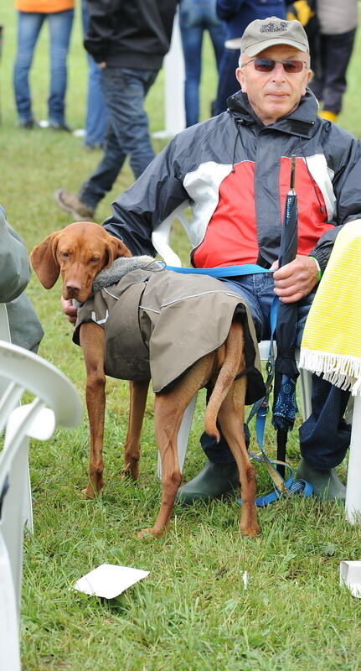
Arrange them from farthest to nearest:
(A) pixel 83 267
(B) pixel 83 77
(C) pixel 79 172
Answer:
(B) pixel 83 77 > (C) pixel 79 172 > (A) pixel 83 267

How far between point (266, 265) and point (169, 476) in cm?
123

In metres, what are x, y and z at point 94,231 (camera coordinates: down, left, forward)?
(-0.36, 0.30, 6.61)

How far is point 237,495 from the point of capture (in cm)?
740

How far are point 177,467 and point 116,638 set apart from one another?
3.83 ft

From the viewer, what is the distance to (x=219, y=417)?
664 cm

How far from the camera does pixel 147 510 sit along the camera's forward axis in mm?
7090

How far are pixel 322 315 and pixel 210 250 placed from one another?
1015mm

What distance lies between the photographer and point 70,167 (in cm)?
1909

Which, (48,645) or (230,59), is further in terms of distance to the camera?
(230,59)

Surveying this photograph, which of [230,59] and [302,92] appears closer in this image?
[302,92]

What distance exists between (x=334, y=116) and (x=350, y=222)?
37.2 ft

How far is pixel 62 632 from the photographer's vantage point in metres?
5.46

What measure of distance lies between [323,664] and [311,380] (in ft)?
7.59

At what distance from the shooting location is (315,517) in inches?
272

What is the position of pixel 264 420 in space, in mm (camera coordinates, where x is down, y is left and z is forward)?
(322, -317, 7227)

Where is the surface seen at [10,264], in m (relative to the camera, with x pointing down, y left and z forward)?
(-0.23, 0.54, 6.09)

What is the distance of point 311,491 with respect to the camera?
288 inches

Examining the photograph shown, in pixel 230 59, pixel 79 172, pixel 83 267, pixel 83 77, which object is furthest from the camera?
pixel 83 77

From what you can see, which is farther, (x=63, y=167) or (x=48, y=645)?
(x=63, y=167)

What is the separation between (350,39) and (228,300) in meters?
11.6

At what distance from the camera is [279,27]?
7402mm

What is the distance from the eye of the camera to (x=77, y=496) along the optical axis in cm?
722
